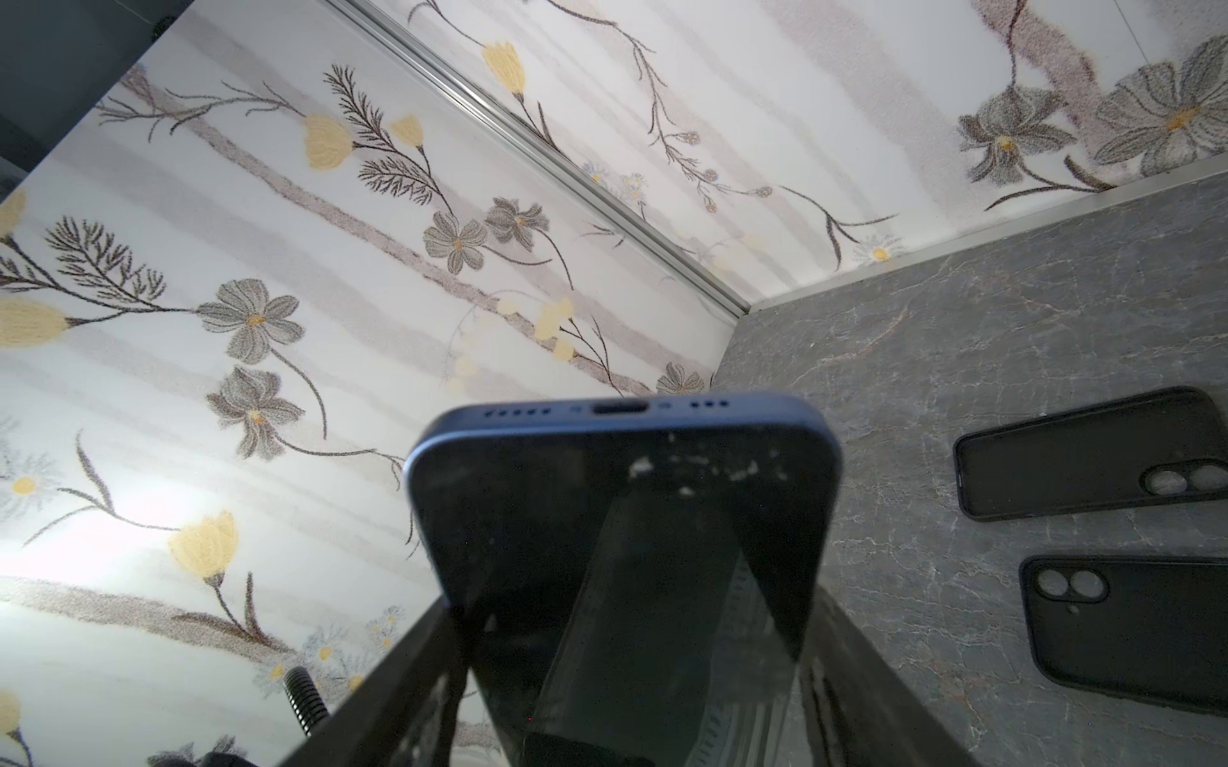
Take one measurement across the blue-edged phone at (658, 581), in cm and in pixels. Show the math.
Physical size ≈ 6.8 cm
Edge pixels: (443, 591), (816, 575)
Size in the image = √((816 - 443)² + (591 - 575)²) = 373 px
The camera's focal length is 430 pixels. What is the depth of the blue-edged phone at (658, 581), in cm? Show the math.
Depth = focal length × physical size / size in the image = 430 × 6.8 / 373 = 7.8 cm
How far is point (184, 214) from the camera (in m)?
0.581
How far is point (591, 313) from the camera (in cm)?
80.7
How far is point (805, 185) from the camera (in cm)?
59.7
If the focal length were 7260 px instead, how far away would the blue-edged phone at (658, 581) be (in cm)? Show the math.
Depth = focal length × physical size / size in the image = 7260 × 6.8 / 373 = 132.4 cm
